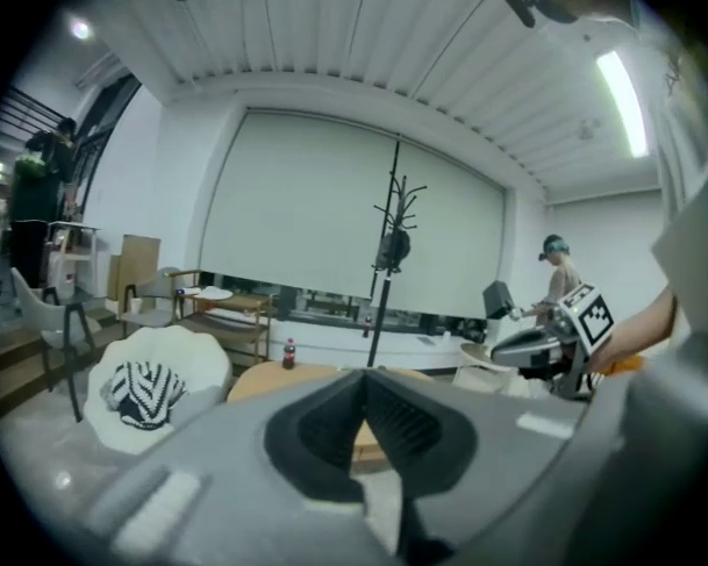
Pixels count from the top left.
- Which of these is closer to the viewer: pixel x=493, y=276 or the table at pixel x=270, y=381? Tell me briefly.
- The table at pixel x=270, y=381 is closest.
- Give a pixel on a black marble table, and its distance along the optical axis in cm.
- I can't tell, because I don't see any black marble table.
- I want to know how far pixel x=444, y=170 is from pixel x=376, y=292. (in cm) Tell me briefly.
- 165 cm
